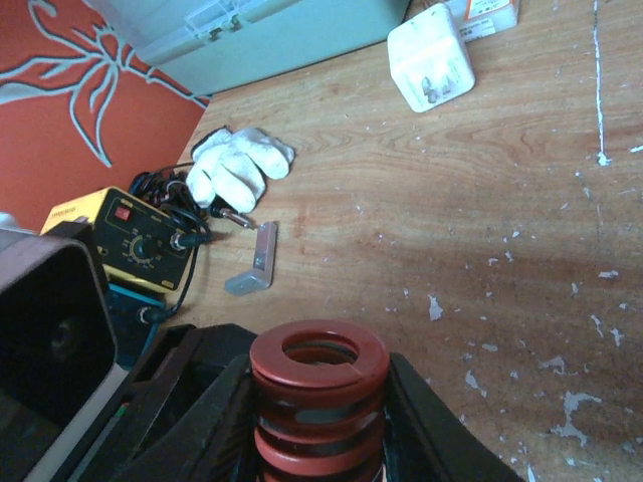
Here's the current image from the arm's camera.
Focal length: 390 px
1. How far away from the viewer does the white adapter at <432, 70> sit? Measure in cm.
31.6 centimetres
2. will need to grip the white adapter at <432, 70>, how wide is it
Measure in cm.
6.0 centimetres
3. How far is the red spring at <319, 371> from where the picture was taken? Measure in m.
0.079 metres
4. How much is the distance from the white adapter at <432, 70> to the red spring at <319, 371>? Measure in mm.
302 millimetres
